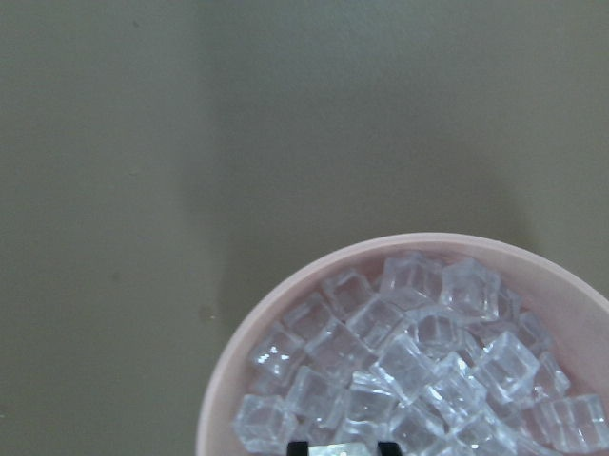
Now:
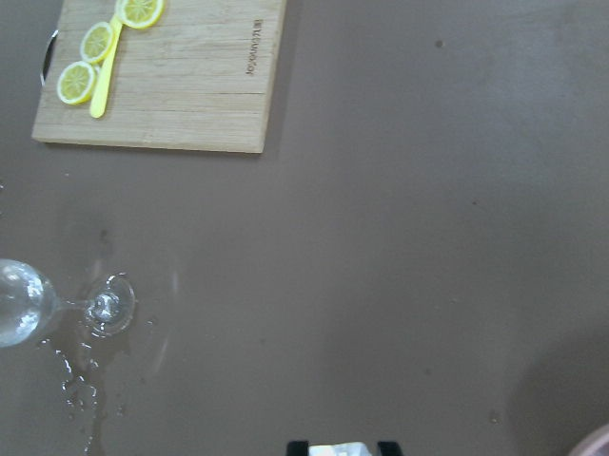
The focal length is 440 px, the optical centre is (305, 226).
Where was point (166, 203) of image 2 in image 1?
out of view
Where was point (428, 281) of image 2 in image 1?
[97, 153]
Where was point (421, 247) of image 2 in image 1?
[79, 107]
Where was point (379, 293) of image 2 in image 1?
[36, 184]
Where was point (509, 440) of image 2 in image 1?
[229, 337]
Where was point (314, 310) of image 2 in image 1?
out of view
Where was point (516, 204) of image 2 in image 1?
[192, 20]
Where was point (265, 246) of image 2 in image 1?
out of view
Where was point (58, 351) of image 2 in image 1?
out of view
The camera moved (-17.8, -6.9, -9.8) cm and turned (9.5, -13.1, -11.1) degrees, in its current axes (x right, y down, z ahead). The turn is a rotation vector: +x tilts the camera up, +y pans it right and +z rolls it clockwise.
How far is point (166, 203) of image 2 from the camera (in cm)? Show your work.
Same point in image 1: out of view, so can't triangulate
Estimated depth ≈ 52.1 cm
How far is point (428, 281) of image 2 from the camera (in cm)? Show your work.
Same point in image 1: (97, 153)
Lens distortion: small
With the camera's turn undone = (97, 153) rotated by (-9.5, 13.1, 11.1) degrees = (221, 203)
Parallax in x = 221 − 428 = -207 px
Pixels from centre = 221 − 305 = -84 px
Depth = (focal length × move right − pixels from centre × move ahead) / parallax = (440 × (-17.8) − (-84) × (-9.8)) / (-207) = (-7832 − 823.2) / (-207) = -8655.2 / (-207) = 41.8 cm
